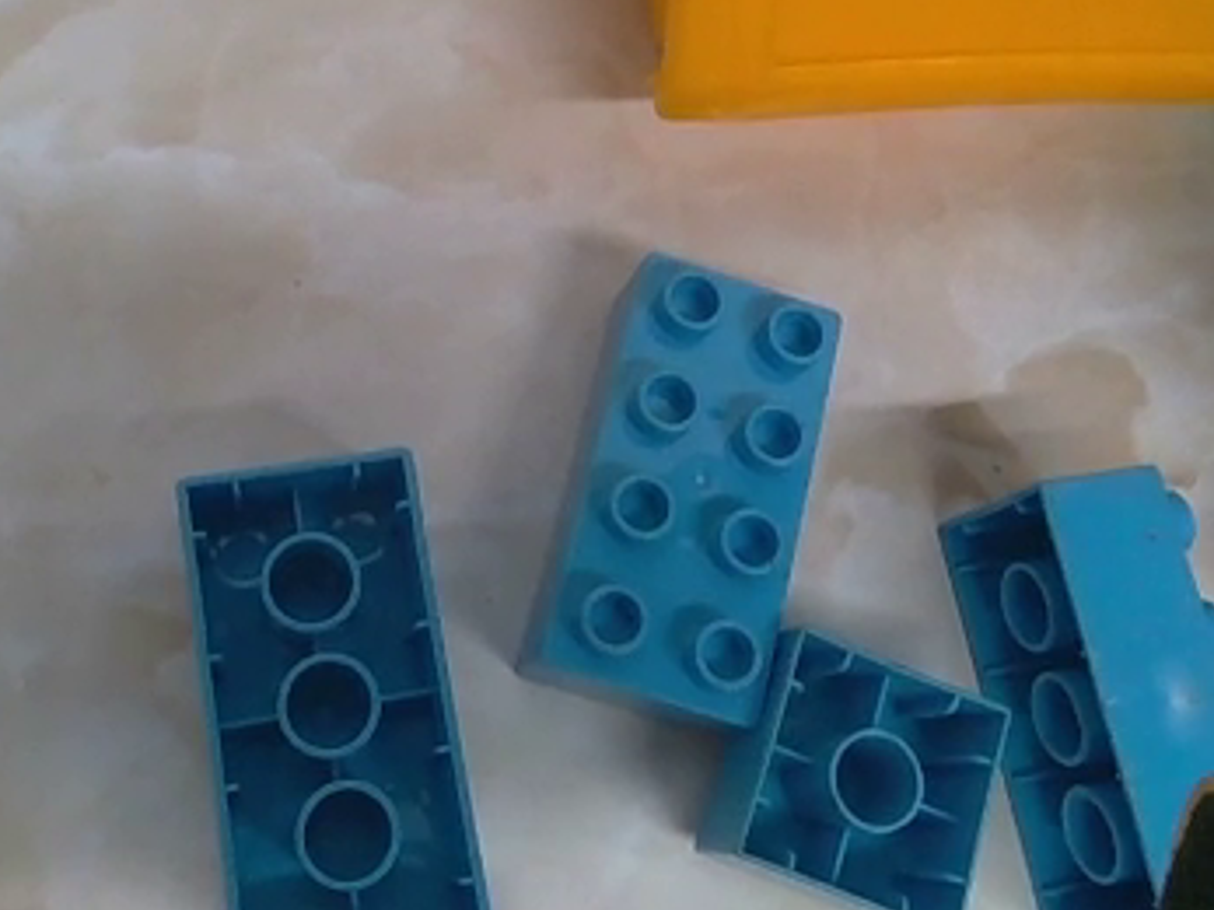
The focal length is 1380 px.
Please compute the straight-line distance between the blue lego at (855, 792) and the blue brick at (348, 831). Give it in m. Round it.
0.07 meters
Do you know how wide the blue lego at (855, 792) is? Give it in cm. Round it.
3 centimeters
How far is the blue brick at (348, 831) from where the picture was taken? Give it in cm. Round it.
17 centimeters
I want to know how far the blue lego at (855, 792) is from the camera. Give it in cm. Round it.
19 centimeters
